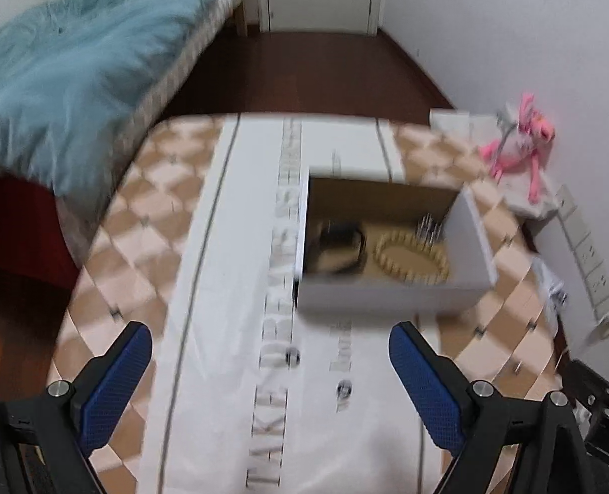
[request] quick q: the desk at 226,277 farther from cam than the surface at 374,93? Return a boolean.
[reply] False
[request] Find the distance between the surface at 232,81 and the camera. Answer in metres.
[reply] 1.414 m
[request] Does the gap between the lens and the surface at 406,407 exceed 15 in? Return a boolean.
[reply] False
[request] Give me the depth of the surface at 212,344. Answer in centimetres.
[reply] 26.7 cm
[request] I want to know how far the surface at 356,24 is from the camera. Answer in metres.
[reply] 1.945 m
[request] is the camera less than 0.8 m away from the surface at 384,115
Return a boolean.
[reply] False
